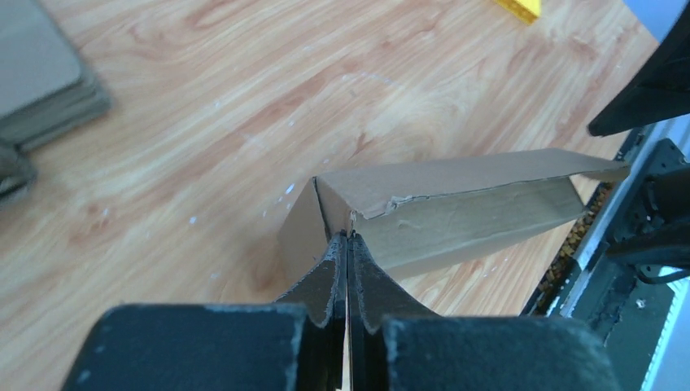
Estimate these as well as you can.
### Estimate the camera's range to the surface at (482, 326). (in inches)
1.3 in

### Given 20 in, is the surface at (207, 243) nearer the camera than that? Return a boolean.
true

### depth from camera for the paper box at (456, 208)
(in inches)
7.6 in

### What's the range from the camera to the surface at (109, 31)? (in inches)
9.8 in

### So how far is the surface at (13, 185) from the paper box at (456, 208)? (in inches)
8.7 in

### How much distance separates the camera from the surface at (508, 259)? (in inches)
12.5 in

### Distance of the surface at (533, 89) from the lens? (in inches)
15.4 in

